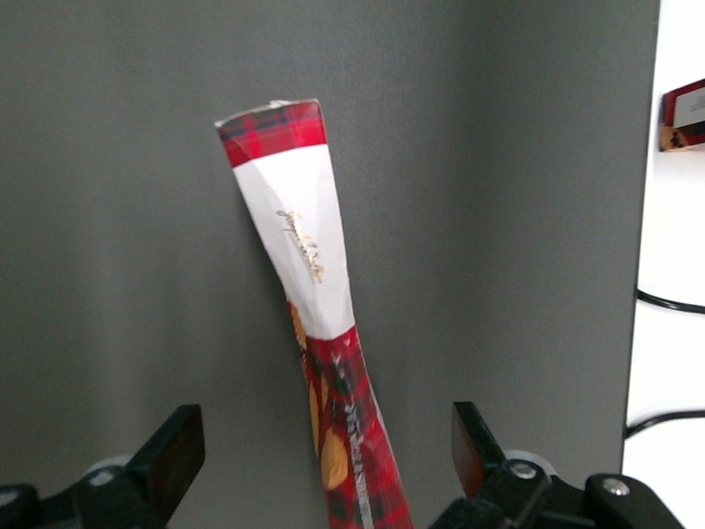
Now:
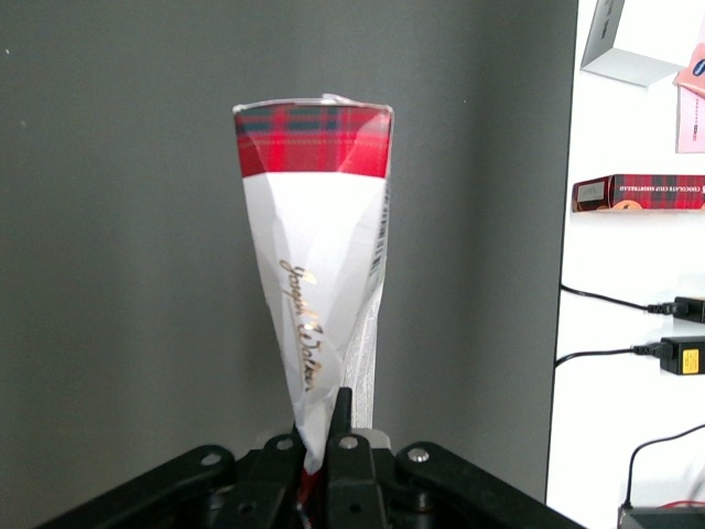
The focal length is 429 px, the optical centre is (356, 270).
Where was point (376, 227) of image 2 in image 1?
moved
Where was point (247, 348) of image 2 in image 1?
[28, 441]
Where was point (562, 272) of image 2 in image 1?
[639, 270]
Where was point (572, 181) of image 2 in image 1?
[659, 91]
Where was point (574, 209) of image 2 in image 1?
[664, 146]
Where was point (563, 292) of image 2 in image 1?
[640, 303]
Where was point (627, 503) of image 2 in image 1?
out of view
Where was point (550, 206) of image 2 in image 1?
[618, 141]
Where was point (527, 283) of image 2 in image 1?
[573, 292]
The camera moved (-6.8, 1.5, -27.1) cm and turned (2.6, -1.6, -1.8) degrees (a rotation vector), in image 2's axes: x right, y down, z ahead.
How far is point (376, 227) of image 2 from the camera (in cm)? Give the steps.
Match in image 1: it moved, so can't triangulate
Depth by eye ≈ 11.7 cm
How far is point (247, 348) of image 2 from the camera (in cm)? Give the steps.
Match in image 1: (28, 441)
Lens distortion: small
Without the rotation = (28, 441) rotated by (-2.6, 1.6, 1.8) degrees = (35, 450)
Shift in x = 35 - 247 = -212 px
Pixels from centre = 35 - 356 = -321 px
Depth = (focal length · move right - pixels from centre · move ahead) / shift = (429 · (-6.8) - (-321) · (-27.1)) / (-212) = (-2917.2 - 8699.1) / (-212) = -11616.3 / (-212) = 54.8 cm
